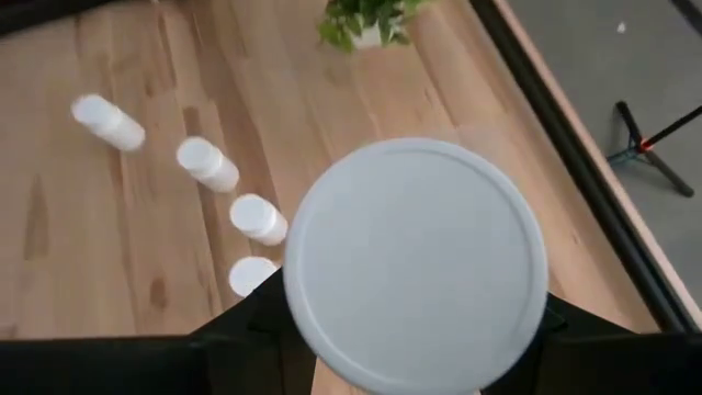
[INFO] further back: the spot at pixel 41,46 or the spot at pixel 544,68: The spot at pixel 41,46.
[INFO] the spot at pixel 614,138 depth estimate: 132.8 cm.
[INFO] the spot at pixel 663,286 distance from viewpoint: 33.7 cm.
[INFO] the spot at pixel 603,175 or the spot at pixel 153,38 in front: The spot at pixel 603,175.
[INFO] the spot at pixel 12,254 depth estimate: 41.2 cm.
